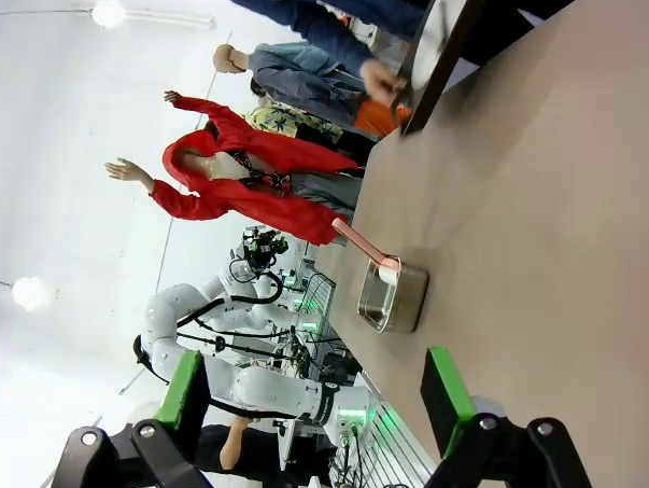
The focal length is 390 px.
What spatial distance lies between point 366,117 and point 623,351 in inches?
83.46

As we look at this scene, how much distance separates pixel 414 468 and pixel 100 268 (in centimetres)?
469.2

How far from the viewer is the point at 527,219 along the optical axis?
40.5 cm

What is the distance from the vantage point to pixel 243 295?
1.357 m

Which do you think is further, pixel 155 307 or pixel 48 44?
pixel 48 44

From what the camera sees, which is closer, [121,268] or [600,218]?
[600,218]

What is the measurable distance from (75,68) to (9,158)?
56.80 inches

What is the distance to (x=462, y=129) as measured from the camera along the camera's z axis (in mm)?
624

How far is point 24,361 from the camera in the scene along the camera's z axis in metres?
3.693

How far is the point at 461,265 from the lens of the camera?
20.86 inches

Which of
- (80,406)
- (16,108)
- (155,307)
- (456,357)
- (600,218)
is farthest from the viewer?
(16,108)

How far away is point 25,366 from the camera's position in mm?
3619

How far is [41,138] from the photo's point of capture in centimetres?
389.2

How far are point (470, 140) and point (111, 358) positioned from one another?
5103mm

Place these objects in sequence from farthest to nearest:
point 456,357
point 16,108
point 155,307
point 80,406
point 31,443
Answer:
point 16,108, point 80,406, point 31,443, point 155,307, point 456,357

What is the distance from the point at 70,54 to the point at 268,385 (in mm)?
5179

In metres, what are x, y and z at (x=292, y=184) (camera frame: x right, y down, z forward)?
(-0.148, -0.273, 1.785)

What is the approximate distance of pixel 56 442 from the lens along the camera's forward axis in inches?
99.91

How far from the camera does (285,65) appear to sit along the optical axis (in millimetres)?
2069

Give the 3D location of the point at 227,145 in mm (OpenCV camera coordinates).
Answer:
(-463, -472, 1801)

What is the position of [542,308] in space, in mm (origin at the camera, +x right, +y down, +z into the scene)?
(217, 63, 344)

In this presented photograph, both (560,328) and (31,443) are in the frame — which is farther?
(31,443)

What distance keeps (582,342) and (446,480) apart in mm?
281
